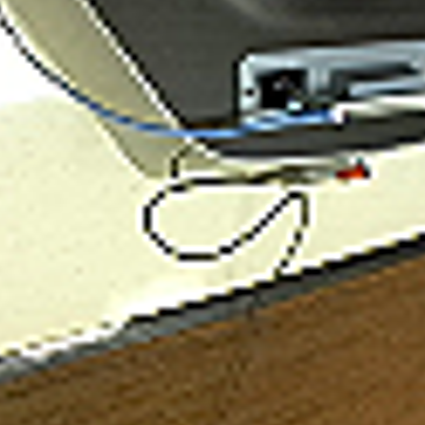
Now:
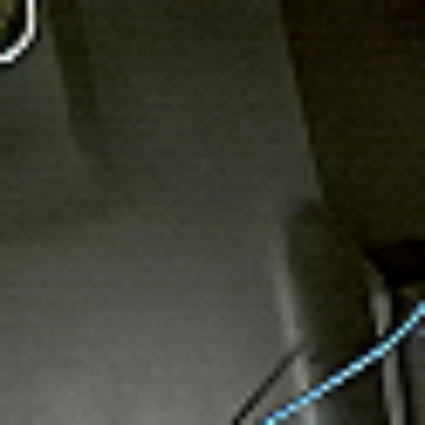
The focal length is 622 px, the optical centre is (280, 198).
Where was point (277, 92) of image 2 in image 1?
out of view
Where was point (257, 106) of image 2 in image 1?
out of view
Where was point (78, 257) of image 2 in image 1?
out of view
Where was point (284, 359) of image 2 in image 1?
out of view
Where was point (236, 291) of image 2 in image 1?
out of view
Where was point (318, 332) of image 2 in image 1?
out of view
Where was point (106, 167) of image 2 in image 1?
out of view
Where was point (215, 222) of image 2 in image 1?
out of view
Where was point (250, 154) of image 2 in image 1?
out of view
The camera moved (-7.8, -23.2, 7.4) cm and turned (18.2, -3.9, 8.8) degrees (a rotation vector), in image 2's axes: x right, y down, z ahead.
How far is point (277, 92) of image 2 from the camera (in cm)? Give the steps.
Match in image 1: out of view, so can't triangulate
Depth ≈ 37.2 cm
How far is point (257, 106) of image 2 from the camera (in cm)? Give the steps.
Match in image 1: out of view, so can't triangulate
Depth ≈ 36.6 cm
